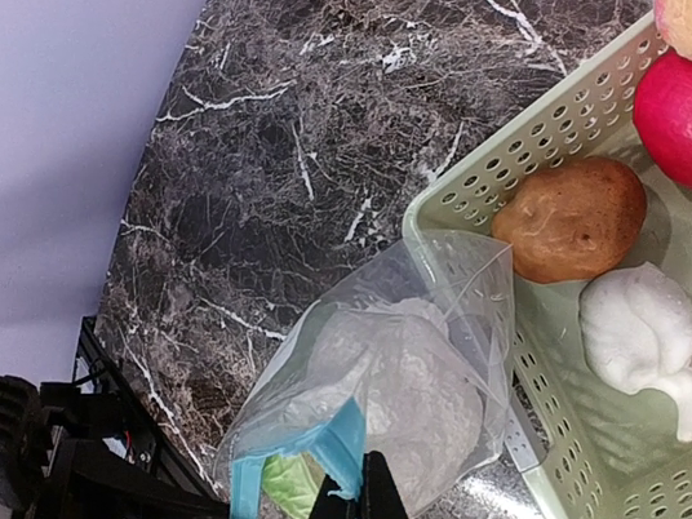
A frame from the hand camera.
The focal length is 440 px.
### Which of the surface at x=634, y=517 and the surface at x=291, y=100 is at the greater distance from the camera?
surface at x=291, y=100

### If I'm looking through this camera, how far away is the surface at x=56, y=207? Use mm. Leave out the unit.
562

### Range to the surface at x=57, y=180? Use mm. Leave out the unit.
550

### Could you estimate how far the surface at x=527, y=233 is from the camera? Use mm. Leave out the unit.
213

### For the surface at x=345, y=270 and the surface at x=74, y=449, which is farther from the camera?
surface at x=345, y=270

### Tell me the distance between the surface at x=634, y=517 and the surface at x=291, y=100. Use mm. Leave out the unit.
431

